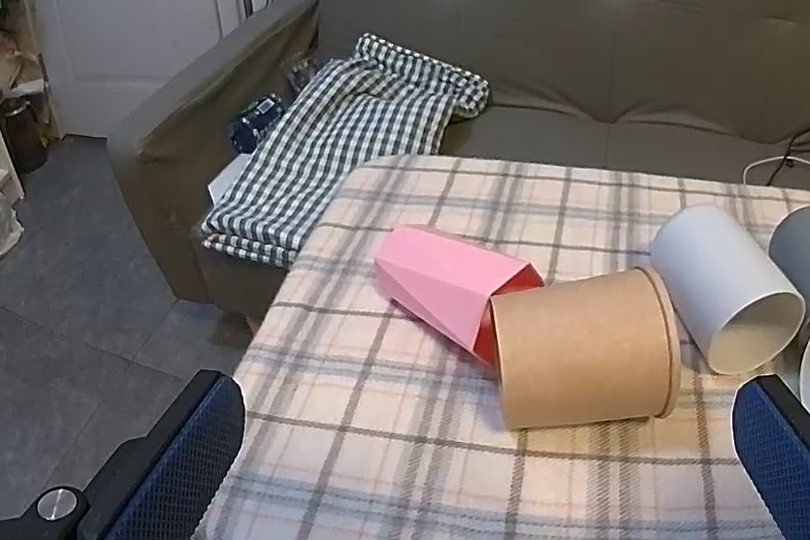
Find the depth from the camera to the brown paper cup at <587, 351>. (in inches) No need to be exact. 11
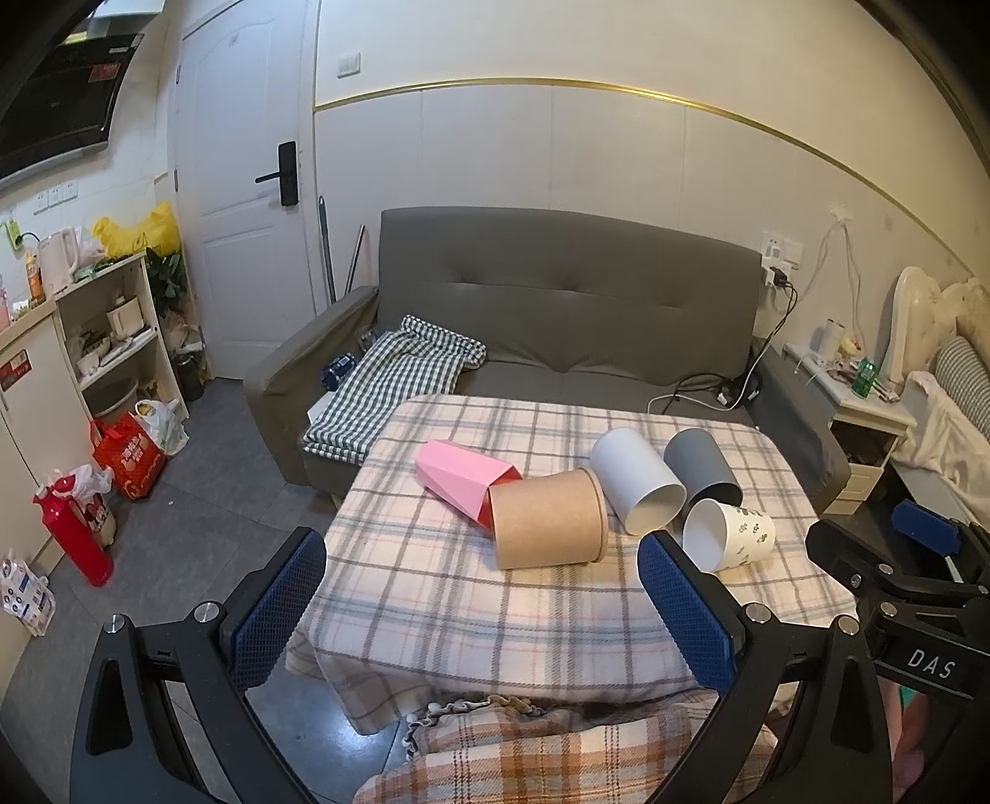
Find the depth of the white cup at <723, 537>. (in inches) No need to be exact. 11
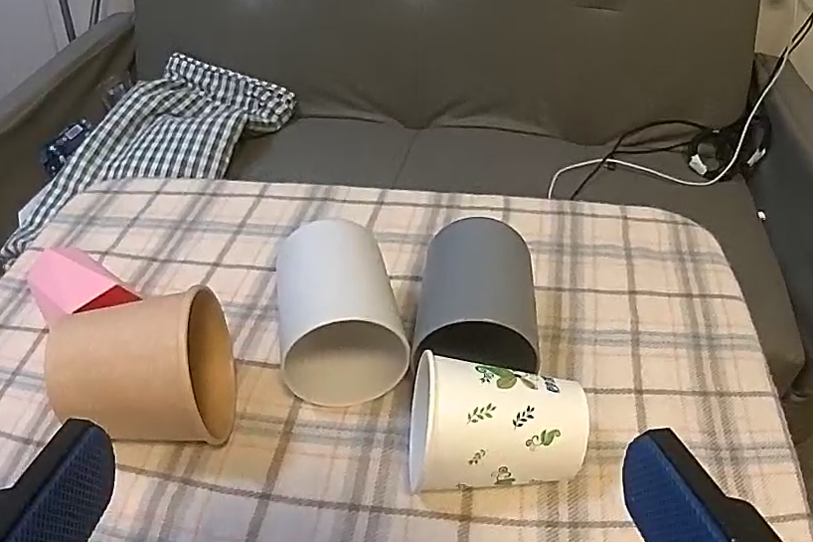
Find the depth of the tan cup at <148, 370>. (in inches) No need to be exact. 11
